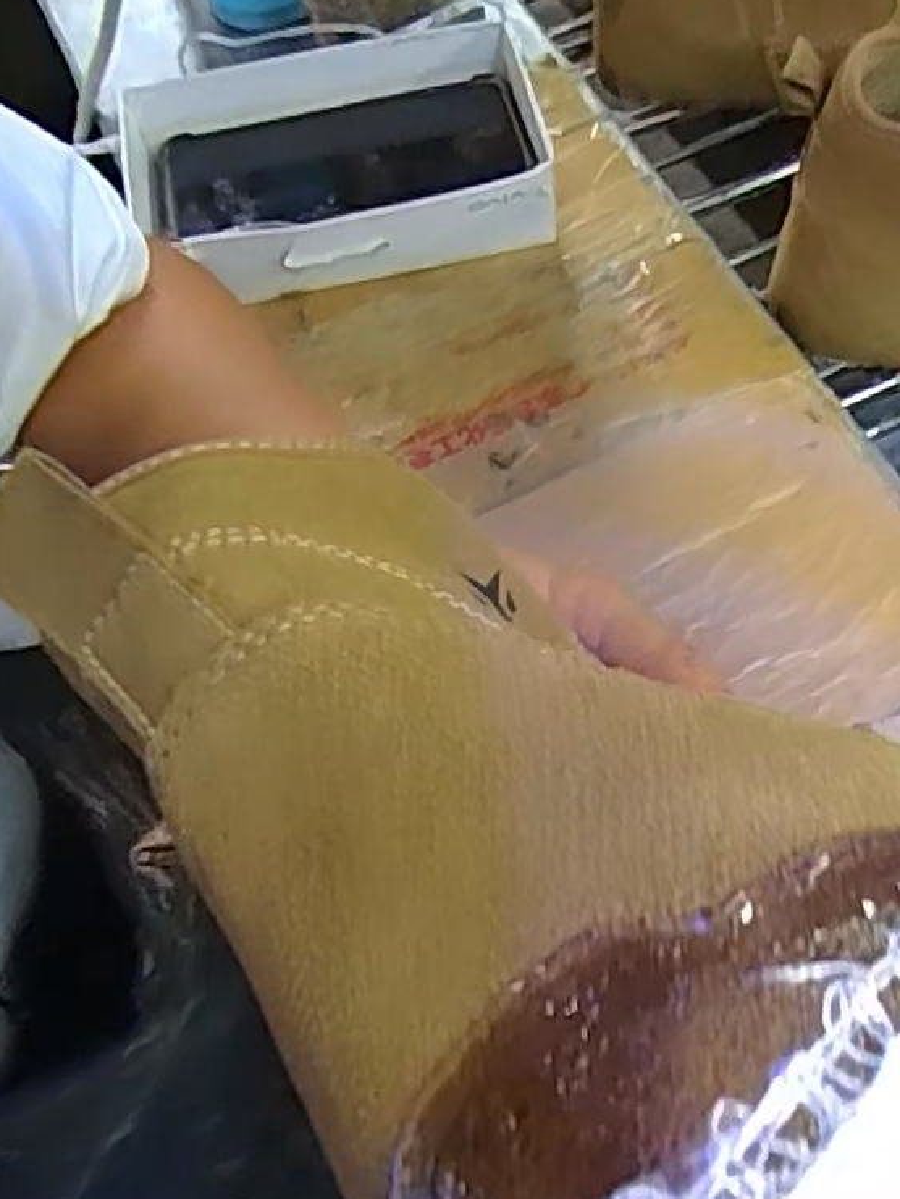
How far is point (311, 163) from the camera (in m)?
0.469
